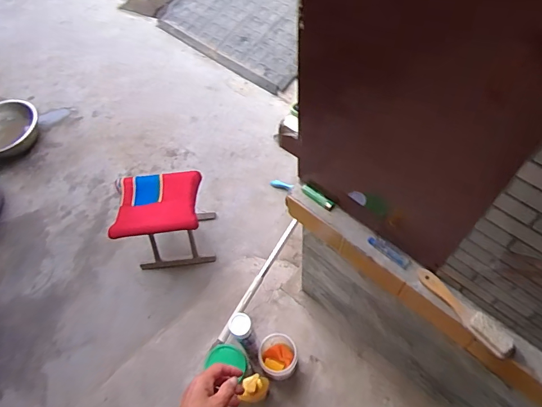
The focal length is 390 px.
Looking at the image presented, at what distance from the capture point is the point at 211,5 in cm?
237.1

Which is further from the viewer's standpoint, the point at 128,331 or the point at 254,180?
the point at 254,180

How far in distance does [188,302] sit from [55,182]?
87.3 cm

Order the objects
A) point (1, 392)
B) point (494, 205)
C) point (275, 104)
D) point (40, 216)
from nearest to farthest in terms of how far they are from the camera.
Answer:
point (494, 205) < point (1, 392) < point (40, 216) < point (275, 104)

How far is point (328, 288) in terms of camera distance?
1265mm

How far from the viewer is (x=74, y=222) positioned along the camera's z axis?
5.461 ft

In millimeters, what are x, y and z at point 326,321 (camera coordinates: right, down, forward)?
(199, 425, 1403)

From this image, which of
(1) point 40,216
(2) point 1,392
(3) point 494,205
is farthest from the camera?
(1) point 40,216

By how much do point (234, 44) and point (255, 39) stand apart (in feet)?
0.407

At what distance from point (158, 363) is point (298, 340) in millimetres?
506

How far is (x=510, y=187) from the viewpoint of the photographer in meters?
0.477

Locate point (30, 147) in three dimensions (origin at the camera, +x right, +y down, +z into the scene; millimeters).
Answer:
(-1176, -276, 1908)

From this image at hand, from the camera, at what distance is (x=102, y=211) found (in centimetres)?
173.2

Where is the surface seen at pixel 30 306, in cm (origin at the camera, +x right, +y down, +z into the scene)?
(-93.7, 39.9, 152.0)

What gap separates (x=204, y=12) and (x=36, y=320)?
74.10 inches

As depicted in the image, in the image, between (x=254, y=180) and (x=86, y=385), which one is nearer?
(x=86, y=385)

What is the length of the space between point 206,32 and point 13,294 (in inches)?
66.59

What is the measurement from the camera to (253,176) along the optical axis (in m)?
1.774

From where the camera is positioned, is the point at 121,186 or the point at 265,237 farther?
the point at 265,237

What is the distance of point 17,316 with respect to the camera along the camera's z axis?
148.9 cm

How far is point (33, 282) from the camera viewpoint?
1.540 meters

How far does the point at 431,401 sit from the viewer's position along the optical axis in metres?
1.232

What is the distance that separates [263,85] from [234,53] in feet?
0.974
